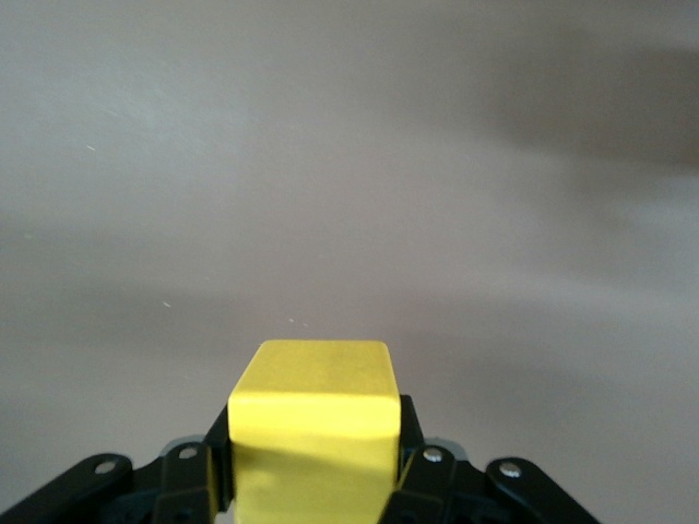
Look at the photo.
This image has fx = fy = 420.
1. What is the depth value of the spot at [600, 401]?
37.1 centimetres.
2. Estimate how far from the lens the spot at [174, 505] is.
8.9 centimetres from the camera.
3. Let me know the depth of the spot at [581, 19].
The depth is 32.1 centimetres.
4. the depth at the spot at [448, 427]?
37.7 centimetres, roughly.
5. Measure how far the spot at [575, 399] and the spot at [581, 19] are from each other.
Straight line: 31.2 centimetres.
6. If you stretched a string from the spot at [537, 194] straight to the spot at [600, 401], how long would it be?
Around 19.3 centimetres.
7. For the log: distance between the spot at [174, 505] and the spot at [559, 403]?
36.7 centimetres or so.
